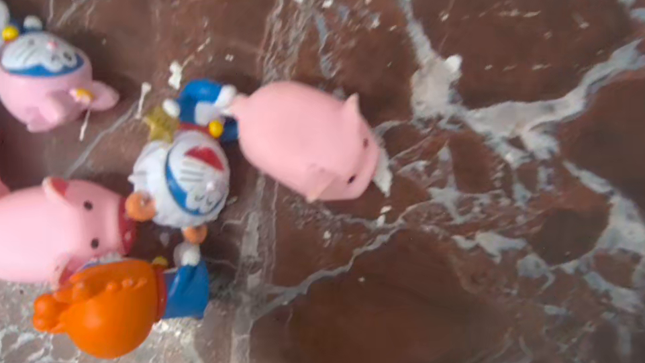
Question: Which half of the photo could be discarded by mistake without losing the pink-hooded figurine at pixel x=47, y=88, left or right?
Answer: right

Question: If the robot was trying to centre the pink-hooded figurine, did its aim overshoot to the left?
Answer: no

